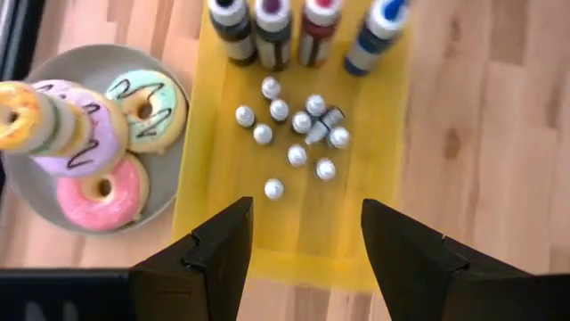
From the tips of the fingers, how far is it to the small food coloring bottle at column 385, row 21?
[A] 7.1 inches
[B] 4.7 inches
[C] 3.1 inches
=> A
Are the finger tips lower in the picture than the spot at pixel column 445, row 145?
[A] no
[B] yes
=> B
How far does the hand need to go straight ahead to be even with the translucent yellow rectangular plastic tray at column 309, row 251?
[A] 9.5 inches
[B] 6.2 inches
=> B
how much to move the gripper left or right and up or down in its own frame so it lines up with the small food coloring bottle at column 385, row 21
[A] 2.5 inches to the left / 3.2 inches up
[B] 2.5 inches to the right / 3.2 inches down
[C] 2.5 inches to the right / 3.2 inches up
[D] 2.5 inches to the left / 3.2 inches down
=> C
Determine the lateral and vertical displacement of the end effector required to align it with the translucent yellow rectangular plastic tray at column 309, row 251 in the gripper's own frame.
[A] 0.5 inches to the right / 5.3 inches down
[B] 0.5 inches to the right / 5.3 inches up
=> A
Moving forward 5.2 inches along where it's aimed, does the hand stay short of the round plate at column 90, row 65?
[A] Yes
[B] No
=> A
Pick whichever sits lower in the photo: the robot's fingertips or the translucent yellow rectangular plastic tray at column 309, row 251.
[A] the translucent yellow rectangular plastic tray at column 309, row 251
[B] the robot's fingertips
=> A
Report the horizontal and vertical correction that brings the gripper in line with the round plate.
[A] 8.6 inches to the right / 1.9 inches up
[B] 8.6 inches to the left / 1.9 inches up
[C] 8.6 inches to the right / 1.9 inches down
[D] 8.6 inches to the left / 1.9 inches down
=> B
